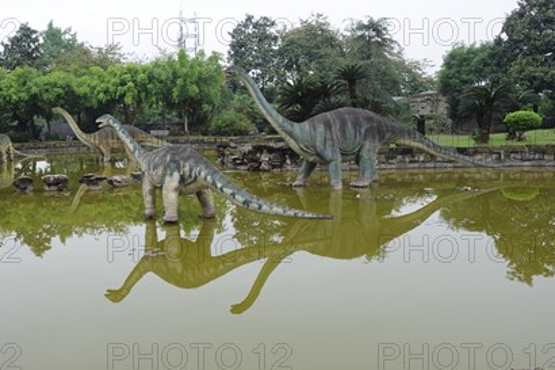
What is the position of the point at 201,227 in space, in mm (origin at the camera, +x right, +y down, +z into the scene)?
(-1013, 551, 6738)

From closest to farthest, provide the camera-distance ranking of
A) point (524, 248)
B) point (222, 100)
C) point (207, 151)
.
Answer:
point (524, 248), point (207, 151), point (222, 100)

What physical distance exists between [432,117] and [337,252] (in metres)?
22.0

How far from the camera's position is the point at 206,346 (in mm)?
3248

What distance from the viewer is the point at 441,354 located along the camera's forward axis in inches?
126

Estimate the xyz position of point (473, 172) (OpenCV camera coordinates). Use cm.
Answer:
(497, -32, 1358)

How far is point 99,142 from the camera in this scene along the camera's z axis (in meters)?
15.8

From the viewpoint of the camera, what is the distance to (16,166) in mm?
16035

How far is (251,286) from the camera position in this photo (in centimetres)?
445

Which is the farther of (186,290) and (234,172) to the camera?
(234,172)

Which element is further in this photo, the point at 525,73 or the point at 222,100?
the point at 222,100

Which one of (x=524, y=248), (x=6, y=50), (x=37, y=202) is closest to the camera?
(x=524, y=248)

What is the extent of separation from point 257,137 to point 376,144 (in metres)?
11.8

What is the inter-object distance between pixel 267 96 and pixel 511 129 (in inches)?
556

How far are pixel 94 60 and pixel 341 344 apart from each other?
33.6 meters

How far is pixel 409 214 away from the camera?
7839 millimetres

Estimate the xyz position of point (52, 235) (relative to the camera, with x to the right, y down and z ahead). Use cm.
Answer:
(-289, 64, 643)

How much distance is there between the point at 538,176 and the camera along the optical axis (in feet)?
41.4

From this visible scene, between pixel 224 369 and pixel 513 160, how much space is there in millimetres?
14073

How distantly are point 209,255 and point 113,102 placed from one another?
2290 cm

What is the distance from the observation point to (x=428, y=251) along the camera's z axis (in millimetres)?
5755

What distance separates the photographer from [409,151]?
573 inches
